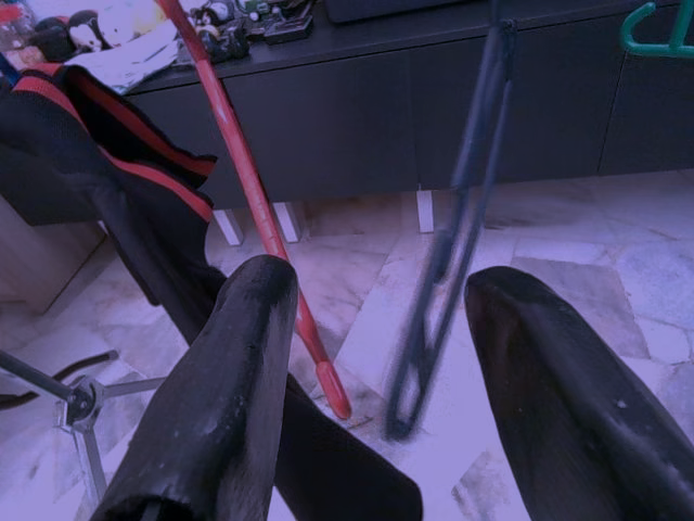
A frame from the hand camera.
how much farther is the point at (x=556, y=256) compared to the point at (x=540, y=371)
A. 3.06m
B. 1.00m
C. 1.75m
B.

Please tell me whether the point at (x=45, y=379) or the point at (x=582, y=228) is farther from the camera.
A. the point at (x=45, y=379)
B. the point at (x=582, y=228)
B.

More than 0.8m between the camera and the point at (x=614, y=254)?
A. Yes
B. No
A.

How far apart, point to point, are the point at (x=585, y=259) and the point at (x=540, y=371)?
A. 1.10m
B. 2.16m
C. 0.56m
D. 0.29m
A.

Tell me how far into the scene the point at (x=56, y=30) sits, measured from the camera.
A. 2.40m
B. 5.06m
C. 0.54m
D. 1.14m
D.

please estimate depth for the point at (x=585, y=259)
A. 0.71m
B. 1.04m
B.

